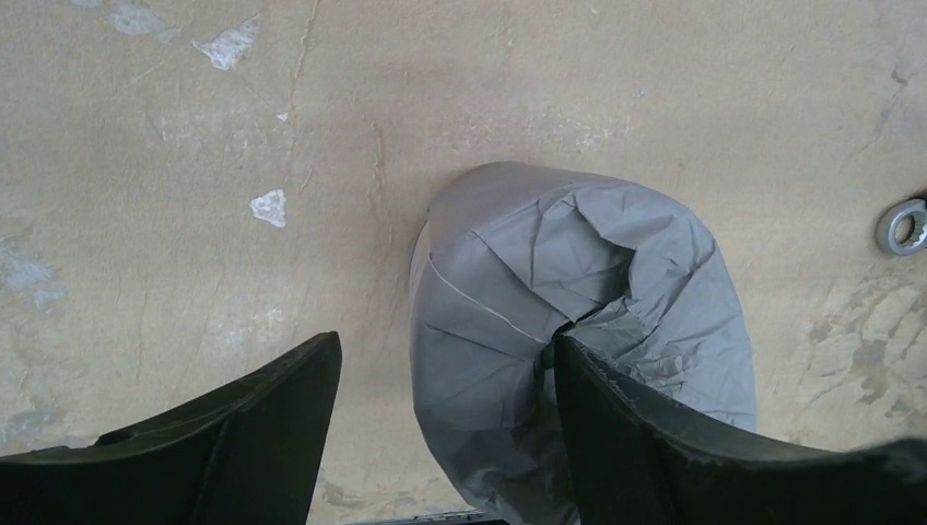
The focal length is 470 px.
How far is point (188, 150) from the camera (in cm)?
20.8
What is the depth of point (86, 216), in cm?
20.7
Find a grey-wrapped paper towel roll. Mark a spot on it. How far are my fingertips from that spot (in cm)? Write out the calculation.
Where the fingertips would meet: at (446, 343), depth ~ 14.8 cm
Grey-wrapped paper towel roll: at (561, 251), depth ~ 12.9 cm
Ahead = object depth - fingertip depth = 12.9 - 14.8 = -1.9 cm
Right of the fingertips ~ 3.2 cm
Down from the fingertips ~ -2.8 cm
Straight-line distance = sqrt(ahead**2 + right**2 + down**2) = sqrt((-1.9)**2 + 3.2**2 + (-2.8)**2) = 4.7 cm
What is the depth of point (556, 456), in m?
0.134
